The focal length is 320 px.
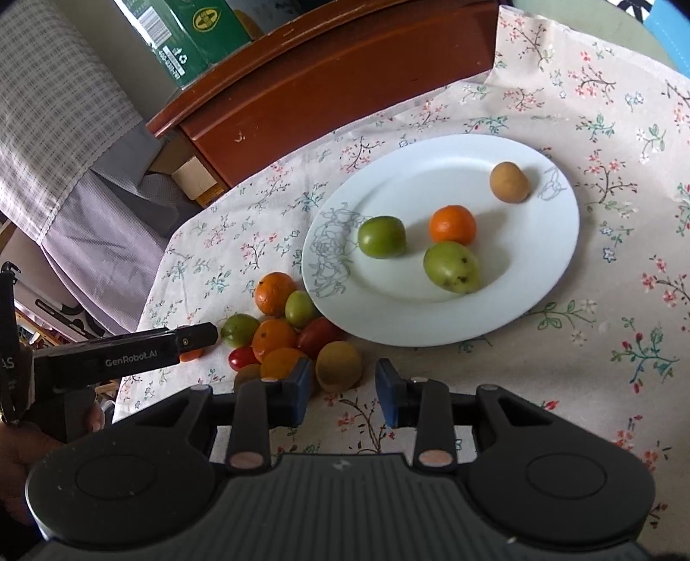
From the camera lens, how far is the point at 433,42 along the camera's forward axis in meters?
0.278

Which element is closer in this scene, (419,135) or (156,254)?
(419,135)

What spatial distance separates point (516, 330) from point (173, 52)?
16.93 inches

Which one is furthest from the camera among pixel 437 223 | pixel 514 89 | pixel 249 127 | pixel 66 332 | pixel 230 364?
pixel 66 332

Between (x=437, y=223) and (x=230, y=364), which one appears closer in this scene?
(x=437, y=223)

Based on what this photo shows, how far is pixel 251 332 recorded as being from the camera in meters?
0.229

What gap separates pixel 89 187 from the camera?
1.425 feet

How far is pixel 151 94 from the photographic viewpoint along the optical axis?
1.974 ft

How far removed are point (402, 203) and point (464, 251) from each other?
0.098 m

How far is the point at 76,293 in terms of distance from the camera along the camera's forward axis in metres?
0.546

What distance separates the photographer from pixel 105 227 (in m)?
0.489

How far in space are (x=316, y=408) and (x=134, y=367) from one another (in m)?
0.111

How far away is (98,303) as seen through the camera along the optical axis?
1.808 feet

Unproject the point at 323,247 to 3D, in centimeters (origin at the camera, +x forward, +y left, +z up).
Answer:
(24.9, 1.4, 3.4)

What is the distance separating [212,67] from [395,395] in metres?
0.382

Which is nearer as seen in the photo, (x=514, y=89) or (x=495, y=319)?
(x=495, y=319)

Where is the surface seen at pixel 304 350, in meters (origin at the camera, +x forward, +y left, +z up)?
(0.199, 0.023, -0.038)

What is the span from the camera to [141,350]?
15.8cm

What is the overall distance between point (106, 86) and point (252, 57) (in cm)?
46.1

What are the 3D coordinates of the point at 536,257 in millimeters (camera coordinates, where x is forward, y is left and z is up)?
(160, -112, 19)

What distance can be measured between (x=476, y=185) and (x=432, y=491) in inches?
8.96

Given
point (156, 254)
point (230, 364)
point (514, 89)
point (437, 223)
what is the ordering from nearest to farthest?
1. point (437, 223)
2. point (230, 364)
3. point (514, 89)
4. point (156, 254)

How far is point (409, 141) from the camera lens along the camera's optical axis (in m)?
0.299
